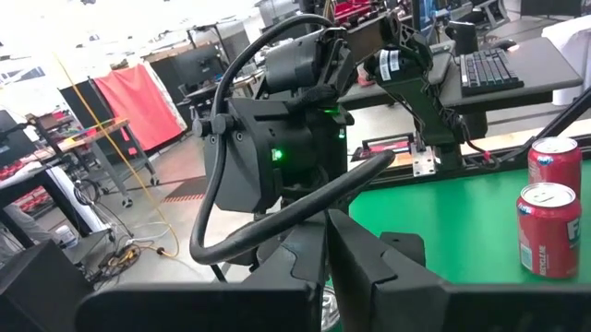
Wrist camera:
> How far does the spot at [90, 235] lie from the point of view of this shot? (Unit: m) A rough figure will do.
2.98m
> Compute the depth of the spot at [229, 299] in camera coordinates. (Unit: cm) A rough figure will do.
3cm
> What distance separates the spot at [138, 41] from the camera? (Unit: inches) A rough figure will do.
195in
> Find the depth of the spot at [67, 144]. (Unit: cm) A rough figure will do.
334cm
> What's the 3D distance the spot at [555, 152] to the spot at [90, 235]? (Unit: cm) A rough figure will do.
361cm
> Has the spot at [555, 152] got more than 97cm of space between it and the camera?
No
